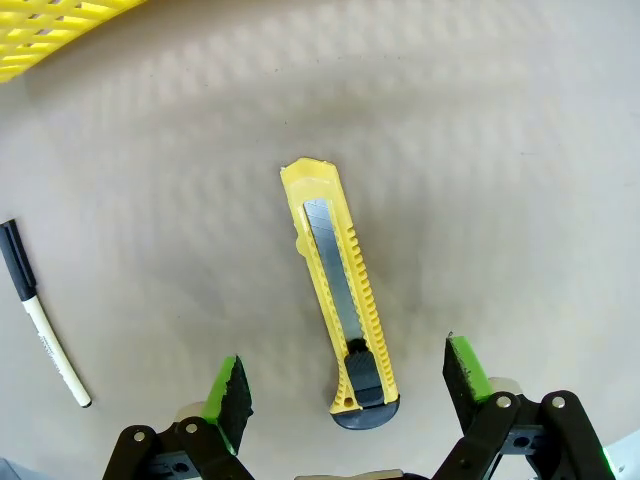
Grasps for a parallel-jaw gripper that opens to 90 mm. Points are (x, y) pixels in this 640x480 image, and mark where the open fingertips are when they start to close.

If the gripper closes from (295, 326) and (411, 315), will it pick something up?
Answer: Yes

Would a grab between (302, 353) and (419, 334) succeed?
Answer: Yes

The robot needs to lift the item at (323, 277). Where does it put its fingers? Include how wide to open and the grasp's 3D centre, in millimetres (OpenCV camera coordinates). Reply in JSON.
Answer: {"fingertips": [[284, 340], [426, 302]], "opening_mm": 70, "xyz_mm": [17, 38, 167]}

